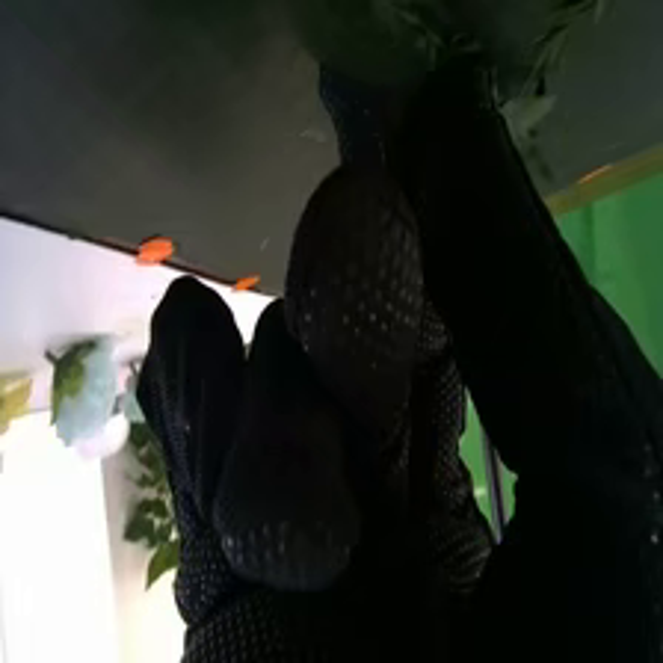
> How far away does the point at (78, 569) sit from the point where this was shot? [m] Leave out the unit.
2.6
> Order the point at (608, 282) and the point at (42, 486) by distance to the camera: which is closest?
point at (608, 282)
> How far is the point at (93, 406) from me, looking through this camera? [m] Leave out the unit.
0.2
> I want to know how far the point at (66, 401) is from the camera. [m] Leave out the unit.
0.2
